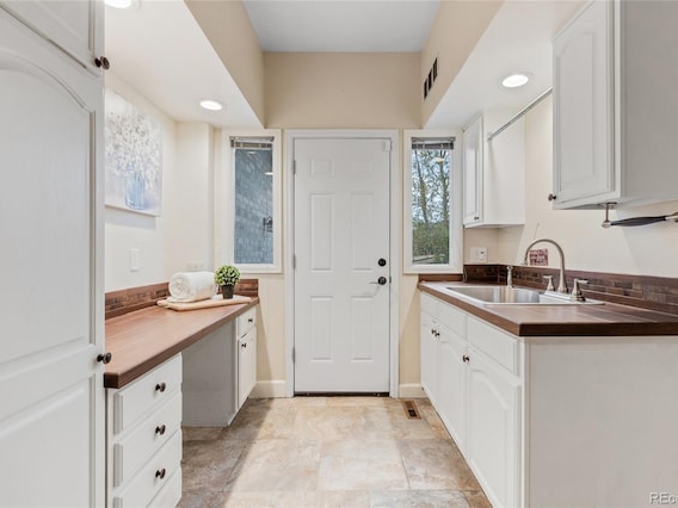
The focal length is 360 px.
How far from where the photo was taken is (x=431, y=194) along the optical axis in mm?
2893

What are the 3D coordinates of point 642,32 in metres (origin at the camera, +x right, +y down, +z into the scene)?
(0.98, -0.72, 1.14)

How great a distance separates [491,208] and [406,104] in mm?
1095

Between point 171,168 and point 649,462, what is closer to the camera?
point 649,462

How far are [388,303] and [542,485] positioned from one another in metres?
1.73

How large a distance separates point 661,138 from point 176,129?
278 cm

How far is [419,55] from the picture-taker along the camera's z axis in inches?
112

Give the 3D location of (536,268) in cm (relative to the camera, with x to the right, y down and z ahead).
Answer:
(124, 9, 223)

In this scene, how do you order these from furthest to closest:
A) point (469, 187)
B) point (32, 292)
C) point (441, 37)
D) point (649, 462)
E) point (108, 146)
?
point (469, 187) > point (441, 37) > point (108, 146) > point (649, 462) > point (32, 292)

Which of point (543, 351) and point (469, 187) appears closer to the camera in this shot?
point (543, 351)

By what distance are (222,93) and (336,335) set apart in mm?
1888

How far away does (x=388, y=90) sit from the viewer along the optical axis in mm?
2839

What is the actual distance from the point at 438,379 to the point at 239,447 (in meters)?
1.27

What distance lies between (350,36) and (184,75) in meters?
1.30

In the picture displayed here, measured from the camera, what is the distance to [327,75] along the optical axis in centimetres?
284

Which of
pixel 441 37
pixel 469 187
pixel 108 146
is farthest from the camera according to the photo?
pixel 469 187

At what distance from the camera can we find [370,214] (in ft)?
9.30

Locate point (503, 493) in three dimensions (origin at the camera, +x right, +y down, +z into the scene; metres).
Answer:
(0.60, 0.88, 1.31)

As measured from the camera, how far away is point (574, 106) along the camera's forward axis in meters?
1.34

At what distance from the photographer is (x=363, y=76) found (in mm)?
2843

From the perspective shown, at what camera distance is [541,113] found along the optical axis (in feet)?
7.23

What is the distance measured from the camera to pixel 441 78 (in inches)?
89.3

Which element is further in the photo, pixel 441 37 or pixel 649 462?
pixel 441 37
